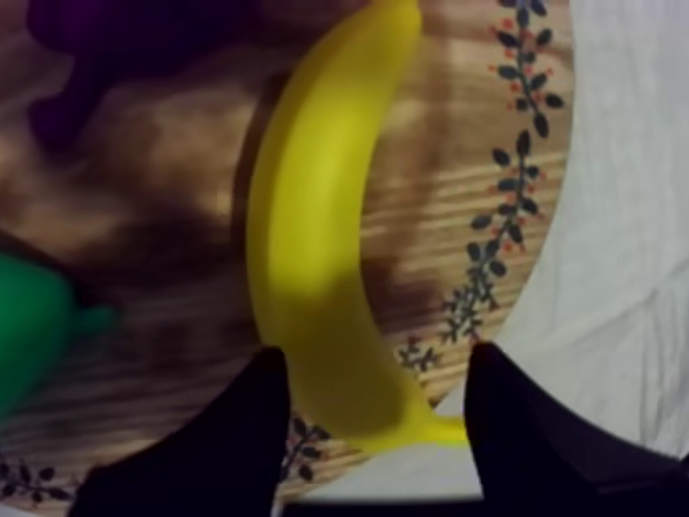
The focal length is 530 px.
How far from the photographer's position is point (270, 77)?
0.166m

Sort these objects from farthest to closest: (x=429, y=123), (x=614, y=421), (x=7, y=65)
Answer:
(x=614, y=421), (x=429, y=123), (x=7, y=65)

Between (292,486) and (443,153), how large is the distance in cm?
14.3

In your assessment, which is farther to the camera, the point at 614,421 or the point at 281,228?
the point at 614,421

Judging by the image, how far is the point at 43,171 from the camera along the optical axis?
15.3cm

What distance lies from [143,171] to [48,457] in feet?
0.395

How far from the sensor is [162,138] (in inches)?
6.48

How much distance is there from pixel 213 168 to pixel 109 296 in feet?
0.188

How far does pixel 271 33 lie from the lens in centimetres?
16.0

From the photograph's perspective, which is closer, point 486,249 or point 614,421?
point 486,249

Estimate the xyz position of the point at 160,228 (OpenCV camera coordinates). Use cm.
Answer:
(-6.2, -1.0, 17.1)

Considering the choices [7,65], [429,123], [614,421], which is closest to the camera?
[7,65]

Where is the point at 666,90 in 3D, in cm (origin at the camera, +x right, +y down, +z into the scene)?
(15.5, -8.3, 21.4)

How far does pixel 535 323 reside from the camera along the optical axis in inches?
8.86

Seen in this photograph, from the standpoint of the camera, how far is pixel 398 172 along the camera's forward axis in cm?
18.2

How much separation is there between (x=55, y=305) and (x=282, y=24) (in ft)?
0.376

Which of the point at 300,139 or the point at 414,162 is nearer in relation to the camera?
the point at 300,139

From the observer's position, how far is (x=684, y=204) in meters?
0.235

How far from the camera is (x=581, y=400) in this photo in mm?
248

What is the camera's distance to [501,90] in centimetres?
18.2

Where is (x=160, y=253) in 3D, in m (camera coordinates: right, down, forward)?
(-0.062, -0.002, 0.173)

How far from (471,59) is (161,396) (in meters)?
0.167

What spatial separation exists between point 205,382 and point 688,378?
0.280 m
